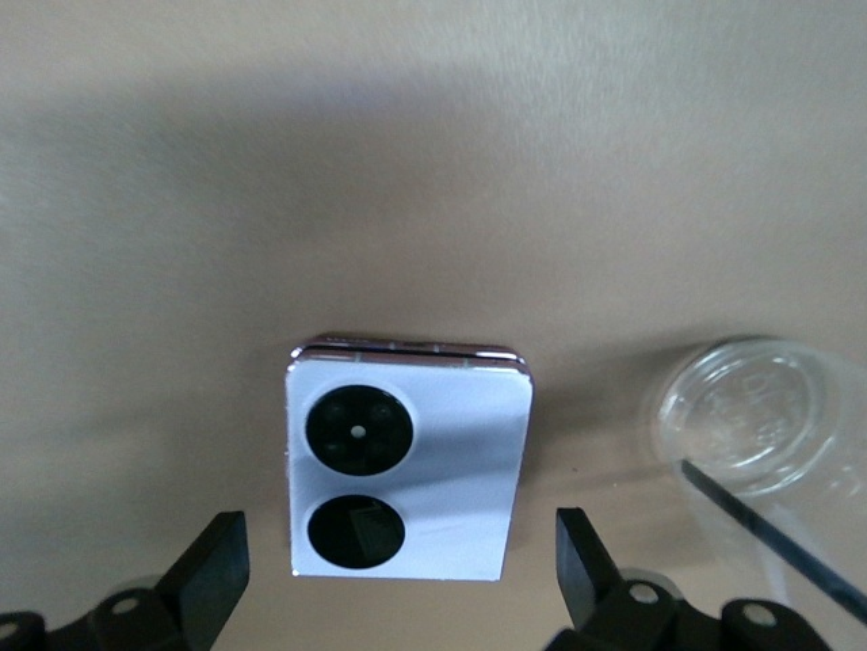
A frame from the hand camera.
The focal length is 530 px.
Figure out if the end effector must move up or down in its own image frame to point at the phone.
=> up
What depth would a depth sensor at the camera report for the phone?
=> 0.162 m
